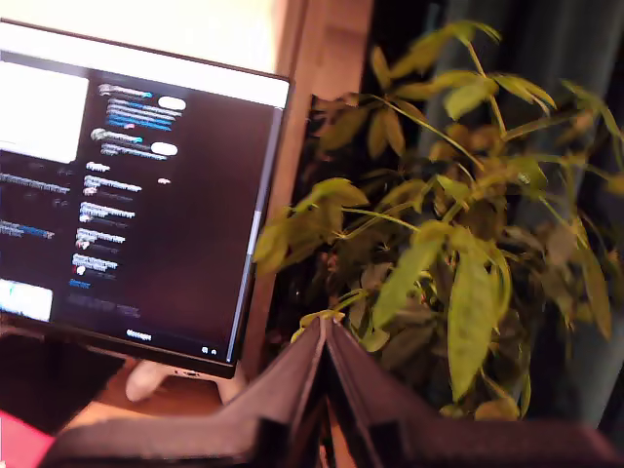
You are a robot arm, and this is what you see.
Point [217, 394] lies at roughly 63.2 centimeters from the camera.
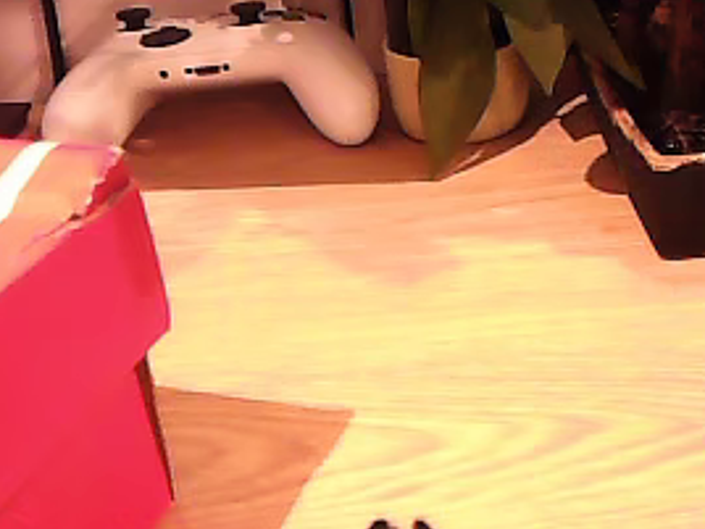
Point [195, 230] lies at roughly 50.4 centimeters from the camera.
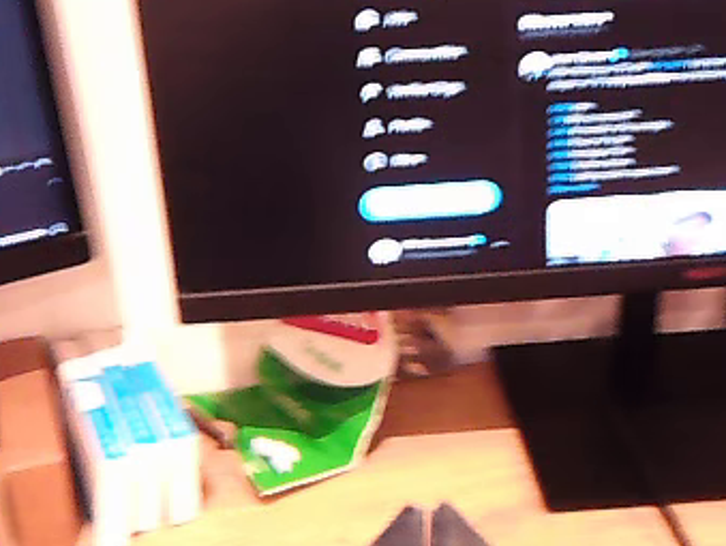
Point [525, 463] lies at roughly 55.0 centimeters from the camera.
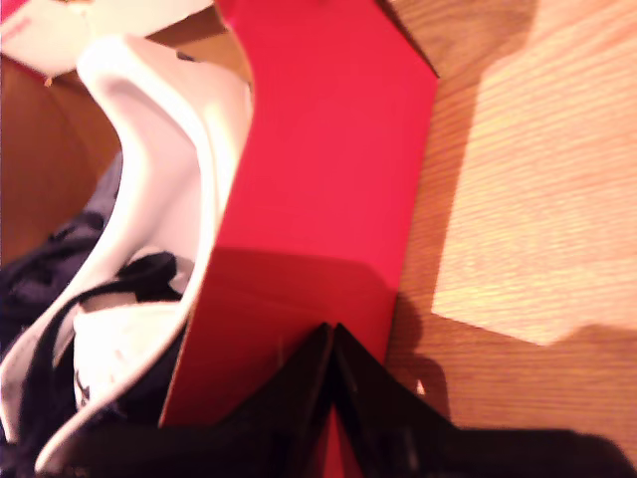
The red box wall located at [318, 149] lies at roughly 12.5 centimeters from the camera.
